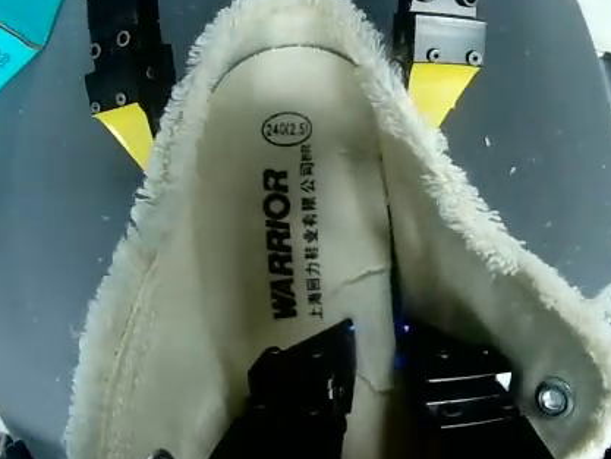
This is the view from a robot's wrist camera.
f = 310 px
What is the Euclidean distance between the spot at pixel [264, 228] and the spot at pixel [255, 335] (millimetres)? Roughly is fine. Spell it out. Thirty-six millimetres.
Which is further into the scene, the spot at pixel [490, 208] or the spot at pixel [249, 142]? The spot at pixel [490, 208].
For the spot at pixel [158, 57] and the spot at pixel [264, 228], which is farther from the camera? The spot at pixel [264, 228].
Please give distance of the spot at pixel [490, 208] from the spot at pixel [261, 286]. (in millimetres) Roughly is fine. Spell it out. One hundred four millimetres.
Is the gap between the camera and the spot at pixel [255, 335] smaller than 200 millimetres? Yes.
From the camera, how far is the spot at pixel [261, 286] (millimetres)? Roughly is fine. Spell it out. One hundred two millimetres.
